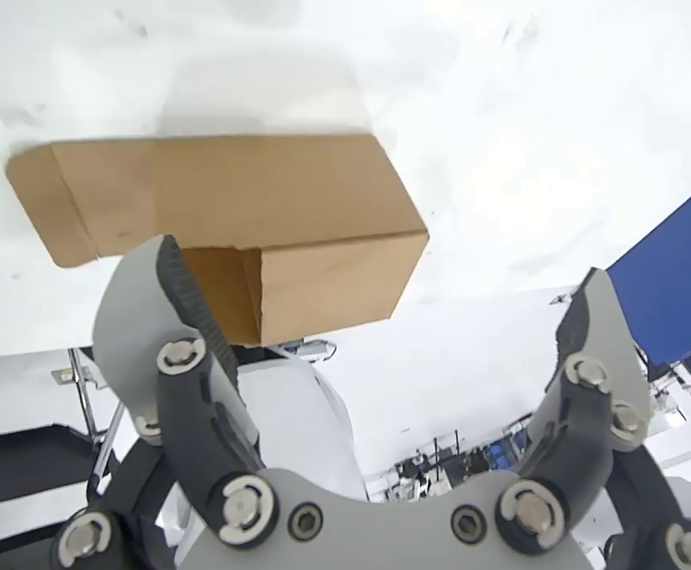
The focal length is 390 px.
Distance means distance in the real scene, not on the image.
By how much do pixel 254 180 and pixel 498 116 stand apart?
16.7cm

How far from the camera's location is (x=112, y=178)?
0.197m

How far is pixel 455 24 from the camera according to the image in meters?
0.180

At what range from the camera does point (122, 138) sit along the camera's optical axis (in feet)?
0.606

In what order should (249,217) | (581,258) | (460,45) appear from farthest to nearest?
(581,258) > (460,45) > (249,217)

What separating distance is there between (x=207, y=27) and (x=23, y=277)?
0.616 feet

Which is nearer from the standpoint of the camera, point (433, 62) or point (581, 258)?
point (433, 62)

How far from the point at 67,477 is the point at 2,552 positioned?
0.410 meters

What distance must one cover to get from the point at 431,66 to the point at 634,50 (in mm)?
152

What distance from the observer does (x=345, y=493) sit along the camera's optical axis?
440 millimetres

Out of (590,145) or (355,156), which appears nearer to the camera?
(355,156)

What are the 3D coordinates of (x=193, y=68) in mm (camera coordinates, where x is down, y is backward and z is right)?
(-95, -167, -67)

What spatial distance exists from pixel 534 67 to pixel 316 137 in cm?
14.1

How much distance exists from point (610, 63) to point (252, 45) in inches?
9.08

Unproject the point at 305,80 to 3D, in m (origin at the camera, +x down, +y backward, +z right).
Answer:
(-0.101, -0.185, -0.020)

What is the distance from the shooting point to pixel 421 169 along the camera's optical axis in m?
0.260

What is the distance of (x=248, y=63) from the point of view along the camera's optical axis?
0.560 ft

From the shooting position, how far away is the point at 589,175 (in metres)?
0.323

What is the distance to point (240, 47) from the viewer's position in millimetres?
164

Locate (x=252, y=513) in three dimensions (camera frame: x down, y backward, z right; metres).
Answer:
(0.039, -0.070, -0.016)

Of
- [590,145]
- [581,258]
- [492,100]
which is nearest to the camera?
[492,100]

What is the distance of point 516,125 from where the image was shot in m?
0.250

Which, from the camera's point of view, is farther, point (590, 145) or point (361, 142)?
point (590, 145)
